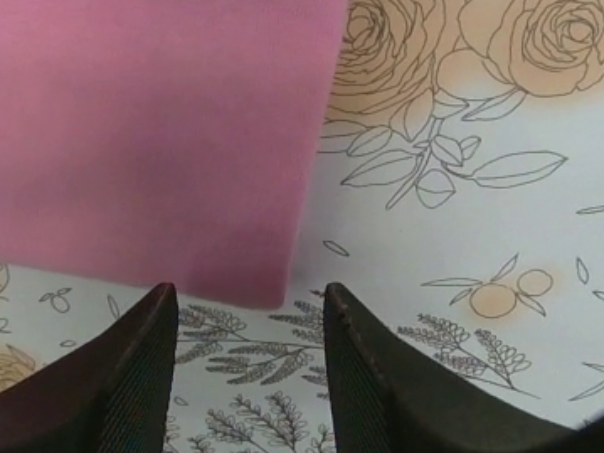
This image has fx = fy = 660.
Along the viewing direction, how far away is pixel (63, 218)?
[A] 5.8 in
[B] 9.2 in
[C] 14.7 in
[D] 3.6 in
[A]
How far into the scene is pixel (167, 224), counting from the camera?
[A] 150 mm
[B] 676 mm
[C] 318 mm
[A]
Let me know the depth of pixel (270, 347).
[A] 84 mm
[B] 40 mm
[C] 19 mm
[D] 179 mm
[D]
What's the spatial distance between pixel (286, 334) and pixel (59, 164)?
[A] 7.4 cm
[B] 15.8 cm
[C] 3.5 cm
[A]
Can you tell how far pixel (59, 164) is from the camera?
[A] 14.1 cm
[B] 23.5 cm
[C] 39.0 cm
[A]
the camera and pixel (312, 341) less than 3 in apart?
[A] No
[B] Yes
[A]
